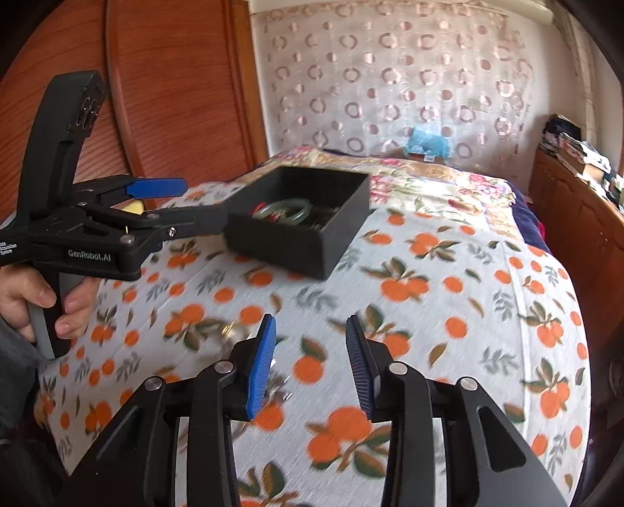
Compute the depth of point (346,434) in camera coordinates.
About 11.9 cm.
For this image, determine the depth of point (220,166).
About 112.7 cm.
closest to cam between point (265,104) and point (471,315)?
Point (471,315).
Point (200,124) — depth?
About 92.2 cm.
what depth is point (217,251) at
About 27.2 cm.
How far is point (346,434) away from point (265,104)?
About 250.4 cm.
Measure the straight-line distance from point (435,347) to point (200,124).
About 122.5 cm.
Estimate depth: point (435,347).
About 15.4 cm.
